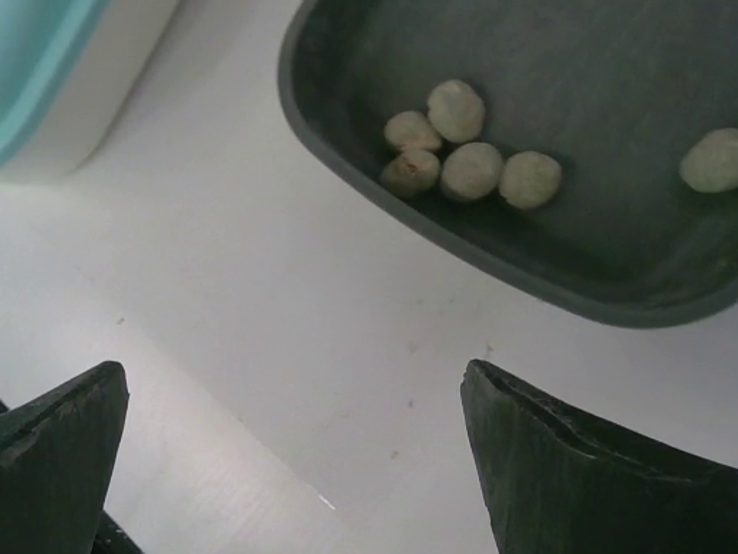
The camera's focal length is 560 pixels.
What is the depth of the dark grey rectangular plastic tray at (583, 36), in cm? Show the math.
Physical size ≈ 20.6 cm
Opposite edges: (305, 146), (691, 146)
Size in pixels = 691 − 305 = 386 px
Distance = focal length × physical size ÷ size in pixels = 560 × 20.6 ÷ 386 = 29.9 cm
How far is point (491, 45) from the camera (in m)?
0.328
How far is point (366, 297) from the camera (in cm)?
33.6
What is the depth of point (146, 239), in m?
0.378
